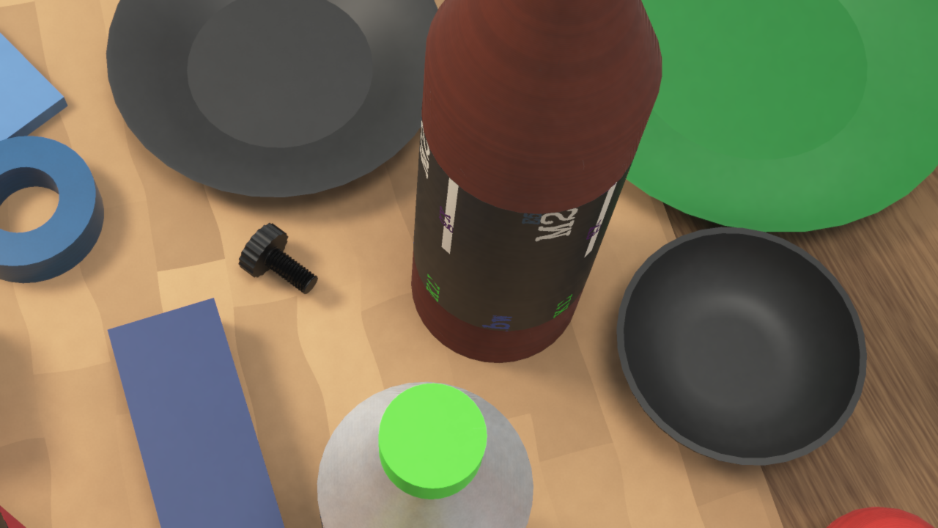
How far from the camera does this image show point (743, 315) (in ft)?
1.886

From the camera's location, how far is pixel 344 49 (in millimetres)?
617

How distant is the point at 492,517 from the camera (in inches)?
15.18

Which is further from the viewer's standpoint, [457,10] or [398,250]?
[398,250]

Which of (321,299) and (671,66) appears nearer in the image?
(321,299)

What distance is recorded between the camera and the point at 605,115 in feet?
1.266

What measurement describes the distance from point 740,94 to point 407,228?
177 mm

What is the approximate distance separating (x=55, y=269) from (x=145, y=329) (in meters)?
0.061

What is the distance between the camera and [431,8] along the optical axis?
24.00 inches

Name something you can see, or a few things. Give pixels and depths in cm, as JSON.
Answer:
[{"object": "bowl", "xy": [741, 346], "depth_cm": 56.9}, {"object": "bolt", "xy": [274, 258], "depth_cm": 55.8}]

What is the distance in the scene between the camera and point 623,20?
36.9 cm

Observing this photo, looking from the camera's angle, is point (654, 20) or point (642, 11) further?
point (654, 20)

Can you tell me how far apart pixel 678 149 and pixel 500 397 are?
0.485 ft

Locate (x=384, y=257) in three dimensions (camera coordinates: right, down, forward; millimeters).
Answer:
(-38, -3, 579)

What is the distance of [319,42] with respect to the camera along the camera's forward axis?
61.8cm

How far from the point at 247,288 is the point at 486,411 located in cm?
19.6

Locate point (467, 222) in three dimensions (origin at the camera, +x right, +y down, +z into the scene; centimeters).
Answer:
(0.0, -1.4, 44.6)

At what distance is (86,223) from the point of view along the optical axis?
1.823ft
